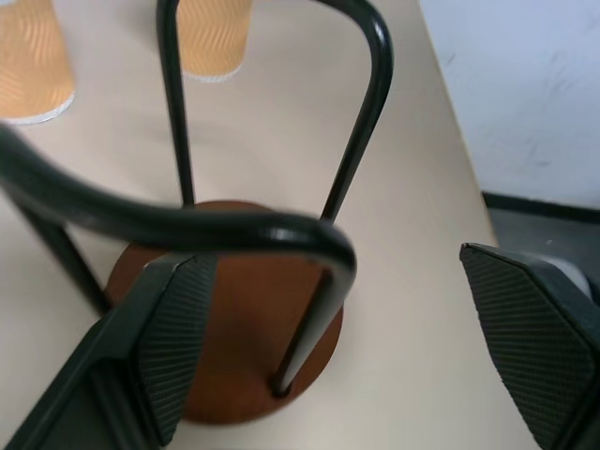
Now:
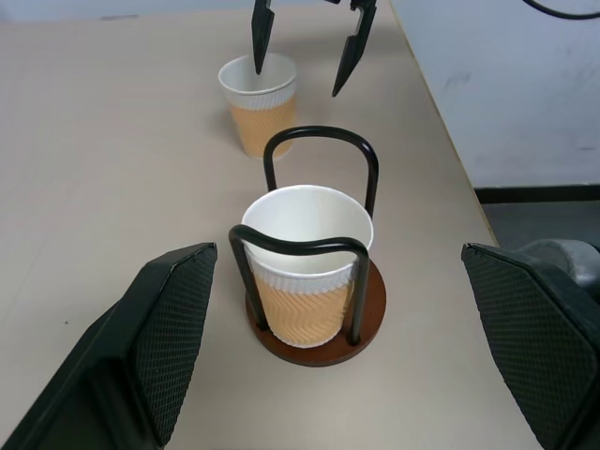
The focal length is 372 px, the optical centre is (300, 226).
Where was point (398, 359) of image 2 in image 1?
[347, 407]
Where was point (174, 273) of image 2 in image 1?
on the gripper
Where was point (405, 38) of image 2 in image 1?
out of view
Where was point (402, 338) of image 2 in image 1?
[357, 375]
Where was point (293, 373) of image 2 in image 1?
hidden
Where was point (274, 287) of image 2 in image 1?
hidden
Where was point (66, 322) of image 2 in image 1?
out of view
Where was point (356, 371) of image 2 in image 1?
[280, 421]
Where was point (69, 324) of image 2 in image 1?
out of view
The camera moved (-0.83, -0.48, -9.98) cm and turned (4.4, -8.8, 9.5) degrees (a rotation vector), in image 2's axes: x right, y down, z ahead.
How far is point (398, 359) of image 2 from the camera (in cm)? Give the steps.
In image 1: (347, 407)
Lens distortion: small
Corrected for the turn = (347, 407) rotated by (-4.4, 8.8, -9.5) degrees = (444, 436)
Disparity in y = 436 - 359 = 77 px
Pixels from centre = 436 - 226 = 210 px
Depth = (focal length * move down - pixels from centre * move ahead) / disparity = (372 * (-0.48) - 210 * (-9.98)) / 77 = (-178.56 - (-2095.8)) / 77 = 1917.24 / 77 = 24.9 cm
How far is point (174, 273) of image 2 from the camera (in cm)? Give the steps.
In image 1: it moves with the camera, so can't triangulate
Estimated depth: about 7.5 cm
